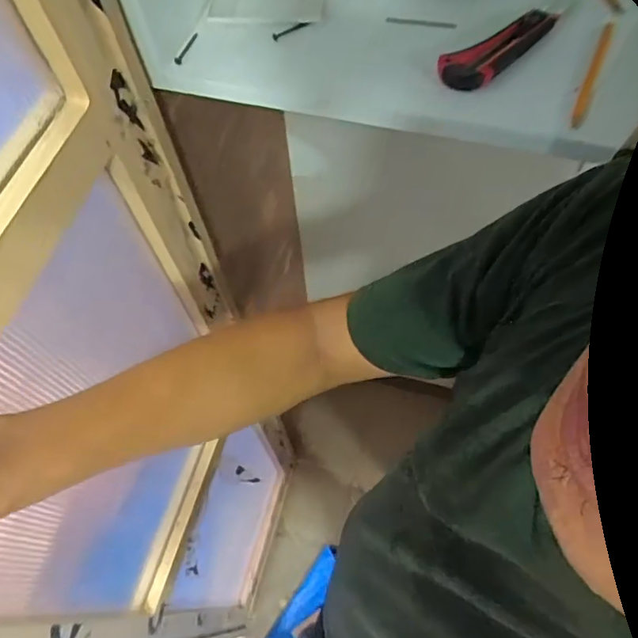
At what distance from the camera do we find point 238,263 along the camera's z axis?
3.447 feet

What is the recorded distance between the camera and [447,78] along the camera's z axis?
455mm

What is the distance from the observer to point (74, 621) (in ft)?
1.969

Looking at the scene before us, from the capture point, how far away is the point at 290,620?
4.628ft

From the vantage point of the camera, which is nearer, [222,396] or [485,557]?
[485,557]

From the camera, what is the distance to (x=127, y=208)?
550mm

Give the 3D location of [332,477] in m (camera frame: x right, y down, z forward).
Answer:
(0.043, 0.519, 1.705)

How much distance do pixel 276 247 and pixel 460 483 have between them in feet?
2.913

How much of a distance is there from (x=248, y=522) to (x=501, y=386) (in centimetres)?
150.8

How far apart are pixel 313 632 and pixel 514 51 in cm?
134.5

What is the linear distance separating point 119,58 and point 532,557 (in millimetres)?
477

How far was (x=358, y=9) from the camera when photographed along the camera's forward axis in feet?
1.667

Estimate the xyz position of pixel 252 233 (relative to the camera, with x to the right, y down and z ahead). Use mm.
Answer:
(-129, -167, 1021)

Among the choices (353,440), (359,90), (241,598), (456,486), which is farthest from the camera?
(353,440)

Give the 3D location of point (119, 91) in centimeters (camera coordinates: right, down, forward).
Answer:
(-17.8, -20.3, 46.6)

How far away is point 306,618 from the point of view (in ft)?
4.385

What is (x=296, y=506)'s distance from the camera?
1690mm

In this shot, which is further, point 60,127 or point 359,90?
point 359,90

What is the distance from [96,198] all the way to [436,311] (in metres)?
0.364

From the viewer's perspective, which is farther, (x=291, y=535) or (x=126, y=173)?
(x=291, y=535)

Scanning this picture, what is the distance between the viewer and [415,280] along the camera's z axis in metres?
0.364

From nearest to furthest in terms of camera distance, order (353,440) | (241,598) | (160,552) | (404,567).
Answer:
(404,567)
(160,552)
(241,598)
(353,440)

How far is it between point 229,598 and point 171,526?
2.685 ft
